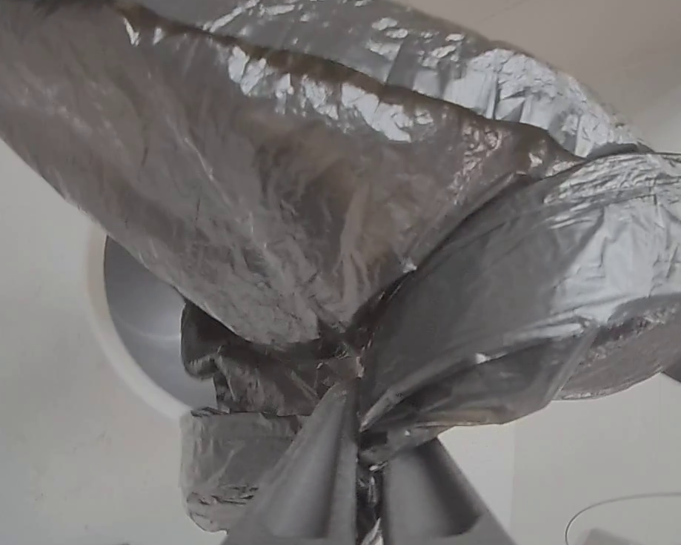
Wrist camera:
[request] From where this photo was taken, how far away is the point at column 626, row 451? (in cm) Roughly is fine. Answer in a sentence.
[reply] It's 80 centimetres away.
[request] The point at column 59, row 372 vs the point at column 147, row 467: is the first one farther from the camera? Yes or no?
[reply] No.
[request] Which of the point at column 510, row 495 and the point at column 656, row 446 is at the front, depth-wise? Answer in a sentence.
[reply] The point at column 656, row 446 is nearer the lens.
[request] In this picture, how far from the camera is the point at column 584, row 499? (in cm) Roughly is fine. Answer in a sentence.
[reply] That's 86 centimetres.
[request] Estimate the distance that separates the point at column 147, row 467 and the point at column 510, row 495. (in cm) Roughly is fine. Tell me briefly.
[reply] About 102 centimetres apart.
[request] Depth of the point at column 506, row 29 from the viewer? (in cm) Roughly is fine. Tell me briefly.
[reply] 70 centimetres from the camera.
